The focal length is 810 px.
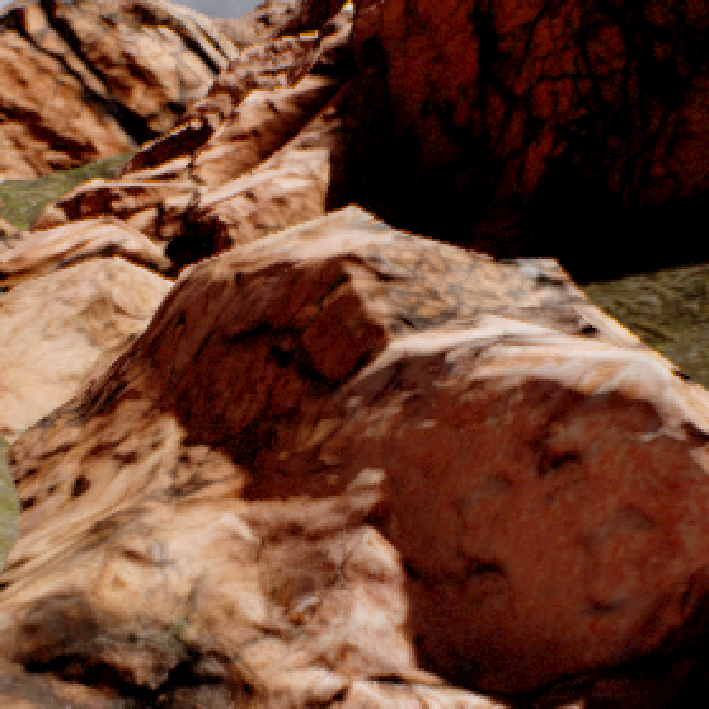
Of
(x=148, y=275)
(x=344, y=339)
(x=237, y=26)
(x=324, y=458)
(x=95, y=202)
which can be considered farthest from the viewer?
(x=237, y=26)

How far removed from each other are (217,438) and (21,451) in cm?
544

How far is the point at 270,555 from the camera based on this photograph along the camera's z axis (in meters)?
9.50

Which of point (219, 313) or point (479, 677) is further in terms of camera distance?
point (219, 313)

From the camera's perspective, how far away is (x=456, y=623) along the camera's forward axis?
8425 mm

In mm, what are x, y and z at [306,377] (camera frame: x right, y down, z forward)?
(-717, 362, 11275)

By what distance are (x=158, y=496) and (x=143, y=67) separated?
46.3 meters

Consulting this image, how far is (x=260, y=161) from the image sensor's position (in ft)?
106

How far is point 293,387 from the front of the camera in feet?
37.0

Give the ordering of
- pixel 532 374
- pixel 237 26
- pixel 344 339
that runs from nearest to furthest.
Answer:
pixel 532 374 → pixel 344 339 → pixel 237 26

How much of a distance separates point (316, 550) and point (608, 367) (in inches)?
148

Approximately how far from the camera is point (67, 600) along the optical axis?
8.69 meters

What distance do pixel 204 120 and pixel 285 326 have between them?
1006 inches

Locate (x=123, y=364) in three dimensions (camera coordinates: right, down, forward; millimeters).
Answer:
(-4303, 225, 14655)

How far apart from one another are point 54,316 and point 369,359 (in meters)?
11.4

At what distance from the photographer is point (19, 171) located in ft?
148

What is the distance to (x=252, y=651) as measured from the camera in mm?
8429

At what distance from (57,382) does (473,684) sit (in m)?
12.7

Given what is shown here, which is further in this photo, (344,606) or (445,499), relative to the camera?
(445,499)

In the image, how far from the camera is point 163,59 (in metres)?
52.6

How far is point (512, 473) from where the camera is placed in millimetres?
8878

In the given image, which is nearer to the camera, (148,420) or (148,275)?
(148,420)

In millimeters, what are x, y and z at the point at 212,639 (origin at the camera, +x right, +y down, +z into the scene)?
(-1605, 3194, 8645)
